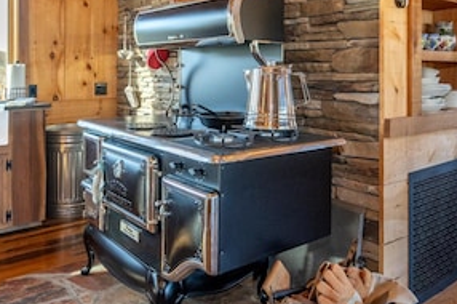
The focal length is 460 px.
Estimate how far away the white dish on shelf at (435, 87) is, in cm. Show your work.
Edges: (421, 88), (452, 88)
Real size ≈ 17.1 cm
Size in the image = 452 − 421 = 31 px
Depth = focal length × real size / size in the image = 460 × 17.1 / 31 = 253.7 cm
